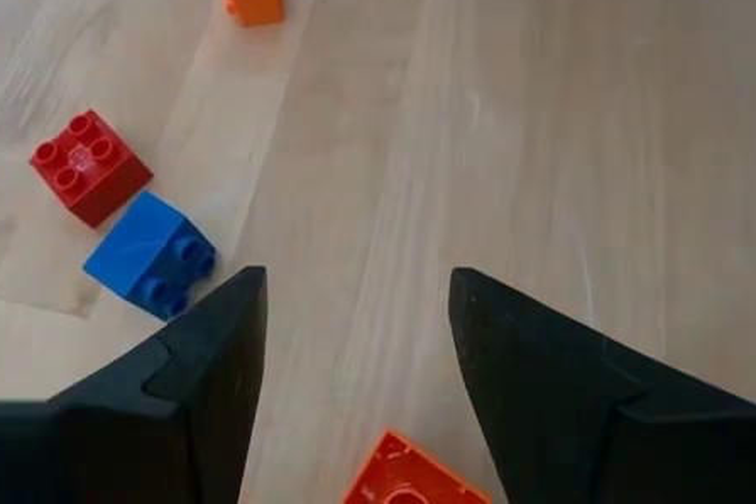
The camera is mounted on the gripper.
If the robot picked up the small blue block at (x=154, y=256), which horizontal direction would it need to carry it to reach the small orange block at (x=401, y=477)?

right

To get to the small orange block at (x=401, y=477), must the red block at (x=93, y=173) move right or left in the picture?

right

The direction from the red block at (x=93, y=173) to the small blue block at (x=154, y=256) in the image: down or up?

down

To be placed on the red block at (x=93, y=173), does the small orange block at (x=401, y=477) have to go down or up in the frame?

up

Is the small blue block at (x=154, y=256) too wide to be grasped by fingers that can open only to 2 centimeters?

yes

